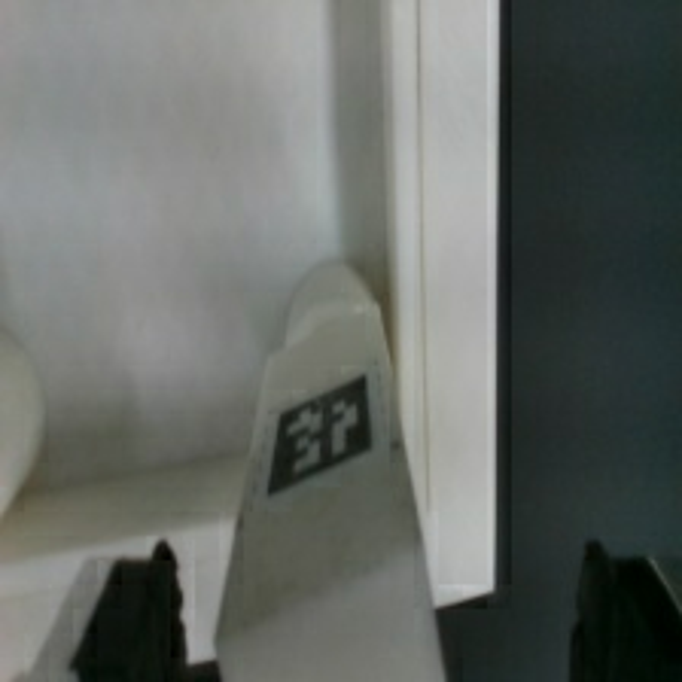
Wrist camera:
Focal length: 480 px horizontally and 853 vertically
When point (321, 576) and point (509, 549) are compared by camera distance, the farther is point (509, 549).
The z-distance from the camera to point (601, 196) is 0.164 m.
The camera sees point (607, 461) at a depth of 0.182 m.
